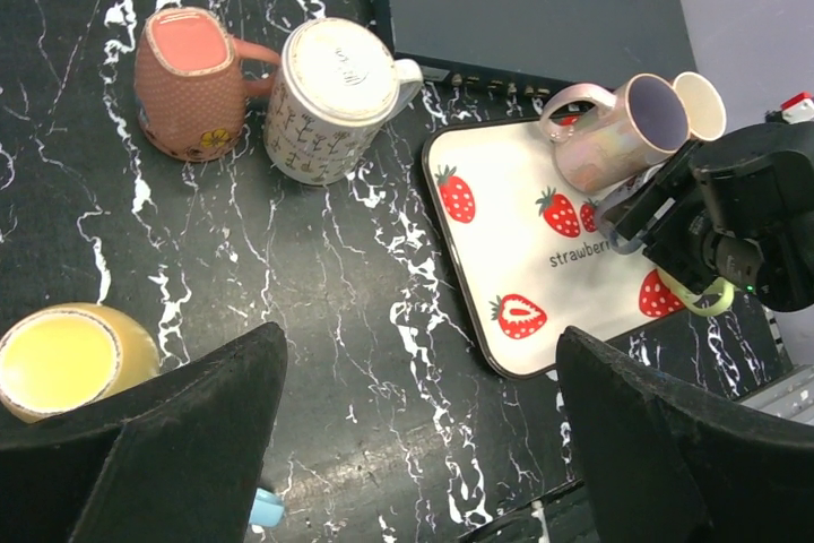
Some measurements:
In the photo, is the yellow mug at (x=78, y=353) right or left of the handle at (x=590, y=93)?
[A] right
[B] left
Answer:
B
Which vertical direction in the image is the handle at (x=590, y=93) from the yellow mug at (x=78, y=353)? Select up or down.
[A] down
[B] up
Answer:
B
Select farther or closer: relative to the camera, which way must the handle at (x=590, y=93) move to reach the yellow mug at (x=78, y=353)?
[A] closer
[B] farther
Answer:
A
